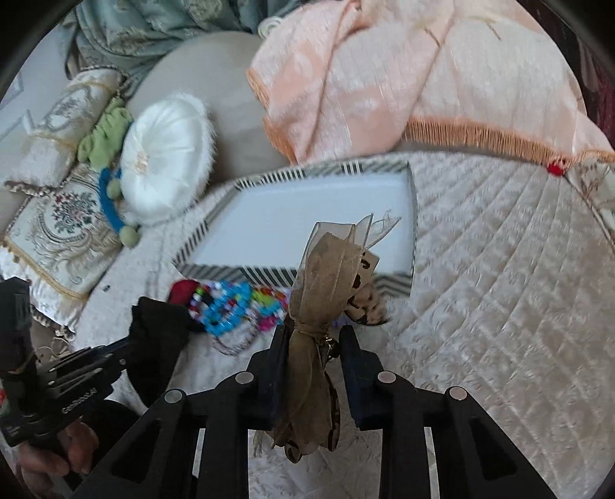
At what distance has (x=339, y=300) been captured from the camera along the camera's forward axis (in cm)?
10.4

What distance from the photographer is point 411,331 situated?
188 mm

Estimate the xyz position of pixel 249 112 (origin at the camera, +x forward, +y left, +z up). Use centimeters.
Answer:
(48.0, 15.0, 40.1)

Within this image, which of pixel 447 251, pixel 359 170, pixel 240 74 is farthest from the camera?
pixel 240 74

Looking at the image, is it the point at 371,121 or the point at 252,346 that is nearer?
the point at 252,346

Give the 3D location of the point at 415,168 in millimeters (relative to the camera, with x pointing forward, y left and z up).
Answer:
(369, -191, 189)

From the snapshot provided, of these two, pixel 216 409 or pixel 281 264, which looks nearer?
pixel 216 409

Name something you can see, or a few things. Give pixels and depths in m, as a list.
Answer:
- leopard ribbon bow (327,276): 0.106 m

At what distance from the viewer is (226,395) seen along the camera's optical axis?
0.07 m

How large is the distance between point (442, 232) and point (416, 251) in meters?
0.05

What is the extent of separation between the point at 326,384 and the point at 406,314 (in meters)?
0.13

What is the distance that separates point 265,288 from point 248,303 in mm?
29

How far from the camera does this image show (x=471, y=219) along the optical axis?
25.2 centimetres

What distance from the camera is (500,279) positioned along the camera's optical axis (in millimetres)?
186

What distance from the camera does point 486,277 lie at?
7.67 inches

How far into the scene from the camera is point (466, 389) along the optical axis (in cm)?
13.6

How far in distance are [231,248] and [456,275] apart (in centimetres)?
30.6

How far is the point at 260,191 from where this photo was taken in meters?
0.45
